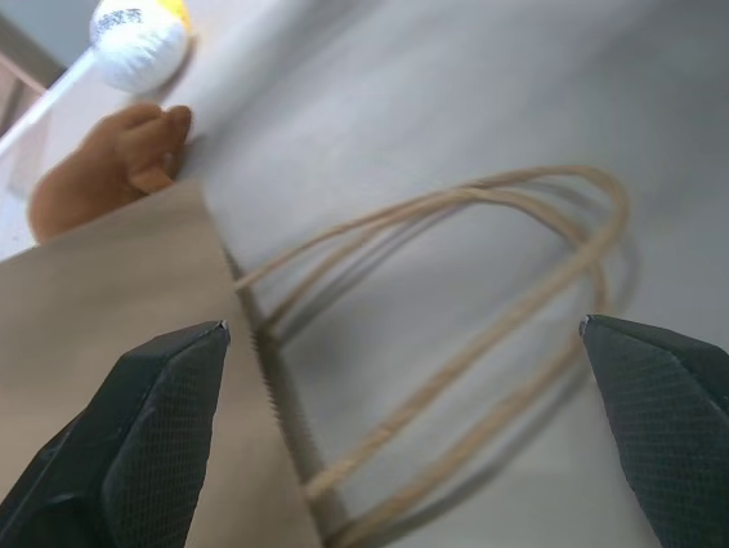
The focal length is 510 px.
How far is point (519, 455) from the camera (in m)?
0.107
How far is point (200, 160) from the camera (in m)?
0.288
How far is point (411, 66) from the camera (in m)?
0.218
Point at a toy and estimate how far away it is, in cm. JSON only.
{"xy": [128, 157], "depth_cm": 25.2}
